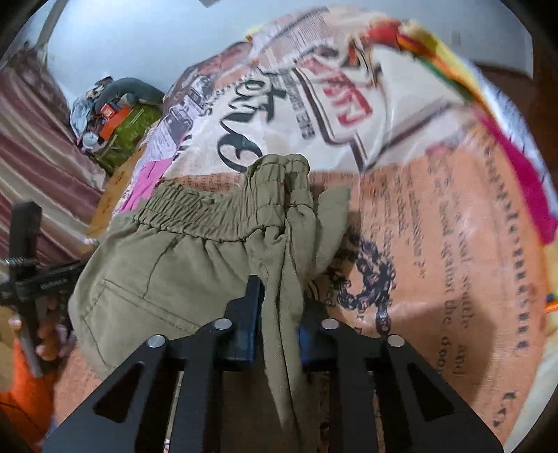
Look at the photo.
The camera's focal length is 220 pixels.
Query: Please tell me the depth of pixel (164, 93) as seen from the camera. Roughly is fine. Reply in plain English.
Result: From the lens, pixel (164, 93) is about 50 in away.
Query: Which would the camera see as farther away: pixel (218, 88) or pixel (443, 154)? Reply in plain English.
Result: Of pixel (218, 88) and pixel (443, 154), the more remote from the camera is pixel (218, 88).
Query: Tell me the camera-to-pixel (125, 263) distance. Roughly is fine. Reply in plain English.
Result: The estimated depth of pixel (125, 263) from the camera is 6 in.
